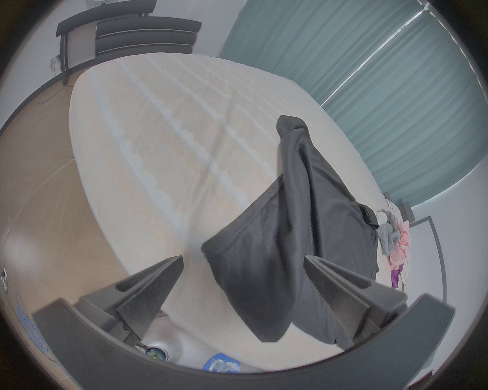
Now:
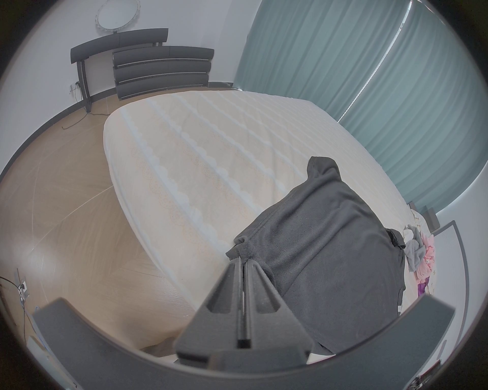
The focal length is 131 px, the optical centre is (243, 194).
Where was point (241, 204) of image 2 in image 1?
[178, 140]
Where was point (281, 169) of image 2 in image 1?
[236, 118]
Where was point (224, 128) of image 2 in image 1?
[183, 80]
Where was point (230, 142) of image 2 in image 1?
[185, 91]
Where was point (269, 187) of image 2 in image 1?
[216, 130]
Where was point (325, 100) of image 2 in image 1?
[309, 83]
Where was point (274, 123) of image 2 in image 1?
[242, 85]
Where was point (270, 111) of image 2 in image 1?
[242, 76]
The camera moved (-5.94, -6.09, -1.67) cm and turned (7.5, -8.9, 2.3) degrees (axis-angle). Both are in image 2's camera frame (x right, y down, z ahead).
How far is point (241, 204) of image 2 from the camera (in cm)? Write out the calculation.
Same point in image 1: (178, 140)
Lens distortion: too large to triangulate
Estimated depth ≈ 19.1 cm
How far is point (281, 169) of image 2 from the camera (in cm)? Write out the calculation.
Same point in image 1: (236, 118)
Lens distortion: too large to triangulate
Estimated depth ≈ 26.1 cm
